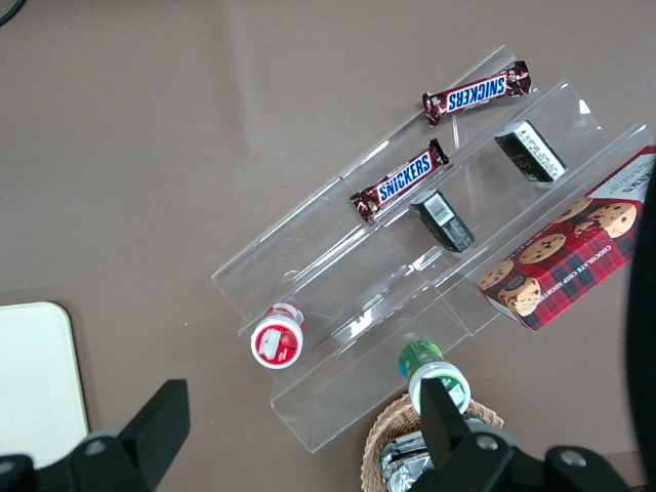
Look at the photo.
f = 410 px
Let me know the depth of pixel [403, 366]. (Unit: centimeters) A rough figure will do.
44 centimeters
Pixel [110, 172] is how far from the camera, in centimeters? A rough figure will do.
58 centimeters
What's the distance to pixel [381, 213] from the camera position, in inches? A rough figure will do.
21 inches
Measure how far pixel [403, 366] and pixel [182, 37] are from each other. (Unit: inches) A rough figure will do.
20 inches
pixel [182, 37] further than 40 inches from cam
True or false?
False
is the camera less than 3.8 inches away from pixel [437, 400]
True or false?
False
